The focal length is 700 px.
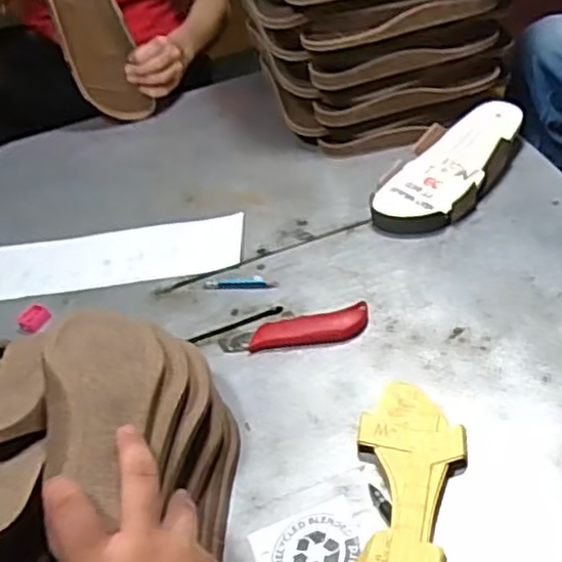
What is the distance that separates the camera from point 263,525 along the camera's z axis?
0.579m

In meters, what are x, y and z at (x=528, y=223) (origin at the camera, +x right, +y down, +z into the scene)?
(0.293, -0.069, 0.808)

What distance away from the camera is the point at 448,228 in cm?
82.9

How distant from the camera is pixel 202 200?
963 millimetres

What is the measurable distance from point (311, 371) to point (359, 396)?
0.064 m

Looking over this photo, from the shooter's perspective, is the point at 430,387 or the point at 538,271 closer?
the point at 430,387

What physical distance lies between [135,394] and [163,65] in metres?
0.703

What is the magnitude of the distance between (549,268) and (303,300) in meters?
0.275

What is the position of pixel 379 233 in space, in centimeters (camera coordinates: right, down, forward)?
(12.0, -5.6, 84.7)

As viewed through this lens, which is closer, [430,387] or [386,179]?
[430,387]

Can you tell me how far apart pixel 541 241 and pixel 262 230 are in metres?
0.338

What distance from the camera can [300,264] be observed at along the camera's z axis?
2.728 feet

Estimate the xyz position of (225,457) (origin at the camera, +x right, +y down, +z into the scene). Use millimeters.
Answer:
(-48, 156, 620)

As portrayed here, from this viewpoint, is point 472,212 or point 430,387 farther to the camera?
point 472,212

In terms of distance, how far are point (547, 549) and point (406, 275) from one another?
355 mm

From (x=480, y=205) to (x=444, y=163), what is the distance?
0.234 ft

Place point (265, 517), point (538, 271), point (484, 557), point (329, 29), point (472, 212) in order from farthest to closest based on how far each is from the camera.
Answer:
point (329, 29) → point (472, 212) → point (538, 271) → point (265, 517) → point (484, 557)

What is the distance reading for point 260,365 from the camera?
720 millimetres

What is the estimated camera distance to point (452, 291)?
0.749 metres

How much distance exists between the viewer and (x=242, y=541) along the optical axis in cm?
57.2

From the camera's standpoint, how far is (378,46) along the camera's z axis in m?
0.907

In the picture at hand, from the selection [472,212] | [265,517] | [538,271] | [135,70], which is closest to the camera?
[265,517]

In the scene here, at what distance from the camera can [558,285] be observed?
0.724 m
